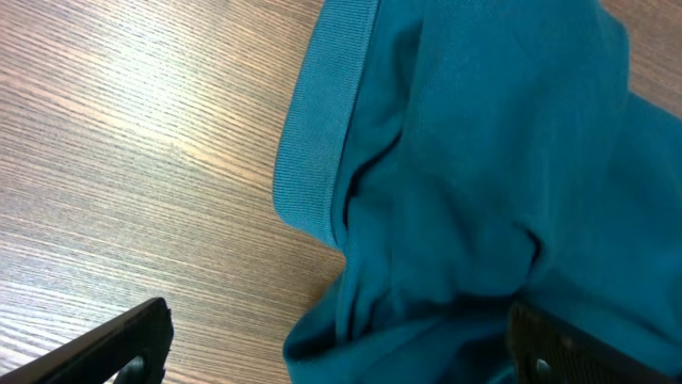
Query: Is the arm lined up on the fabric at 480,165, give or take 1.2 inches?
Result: no
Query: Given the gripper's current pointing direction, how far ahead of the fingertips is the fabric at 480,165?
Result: Something like 3.6 inches.
